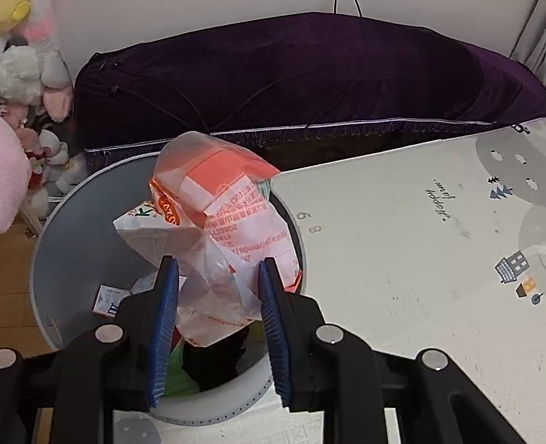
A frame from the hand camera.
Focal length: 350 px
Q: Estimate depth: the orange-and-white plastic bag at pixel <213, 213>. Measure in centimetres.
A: 12.1 centimetres
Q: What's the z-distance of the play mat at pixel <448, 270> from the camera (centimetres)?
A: 60.2 centimetres
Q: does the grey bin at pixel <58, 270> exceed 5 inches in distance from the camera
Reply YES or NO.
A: YES
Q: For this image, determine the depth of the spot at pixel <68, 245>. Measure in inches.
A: 11.4 inches
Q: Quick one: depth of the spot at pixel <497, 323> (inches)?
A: 21.5 inches
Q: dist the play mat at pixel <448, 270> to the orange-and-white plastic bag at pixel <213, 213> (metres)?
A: 0.604 metres
